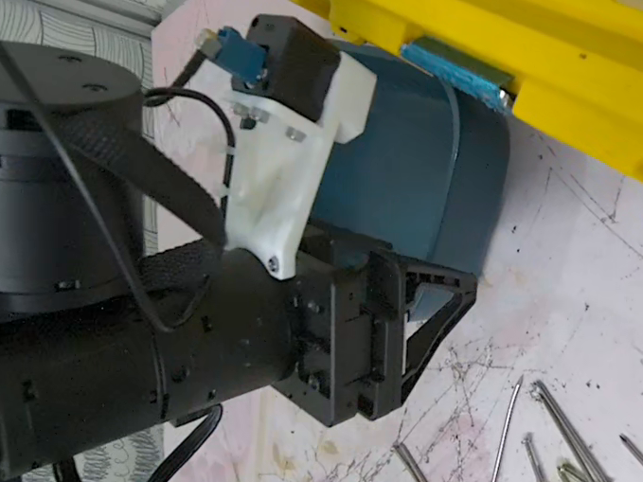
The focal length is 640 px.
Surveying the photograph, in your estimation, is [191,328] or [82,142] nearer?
[82,142]

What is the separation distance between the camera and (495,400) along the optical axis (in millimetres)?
402

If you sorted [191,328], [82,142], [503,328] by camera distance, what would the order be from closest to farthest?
[82,142]
[191,328]
[503,328]

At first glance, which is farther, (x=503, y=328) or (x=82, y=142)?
(x=503, y=328)

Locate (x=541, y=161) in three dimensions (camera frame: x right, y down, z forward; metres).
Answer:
(0.140, -0.047, 0.389)

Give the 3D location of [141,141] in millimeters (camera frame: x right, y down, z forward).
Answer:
(-50, -27, 217)

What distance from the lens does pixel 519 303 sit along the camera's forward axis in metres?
0.393

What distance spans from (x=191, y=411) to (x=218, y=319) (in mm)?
34

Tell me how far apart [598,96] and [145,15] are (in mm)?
817

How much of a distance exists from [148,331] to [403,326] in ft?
0.317

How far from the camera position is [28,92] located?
0.642 ft

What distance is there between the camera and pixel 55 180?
0.665ft

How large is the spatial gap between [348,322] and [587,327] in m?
0.171

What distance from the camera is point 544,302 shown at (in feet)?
1.238

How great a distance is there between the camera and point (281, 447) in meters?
0.599

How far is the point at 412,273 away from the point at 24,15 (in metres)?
0.725

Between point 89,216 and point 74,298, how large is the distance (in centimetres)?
2.5

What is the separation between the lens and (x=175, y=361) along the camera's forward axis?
0.247 m

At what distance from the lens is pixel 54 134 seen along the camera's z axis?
19.5 centimetres

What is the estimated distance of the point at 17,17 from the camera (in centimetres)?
84.9

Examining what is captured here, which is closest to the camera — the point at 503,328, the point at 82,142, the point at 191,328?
the point at 82,142

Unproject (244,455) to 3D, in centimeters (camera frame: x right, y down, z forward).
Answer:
(-6.8, 19.8, 64.7)
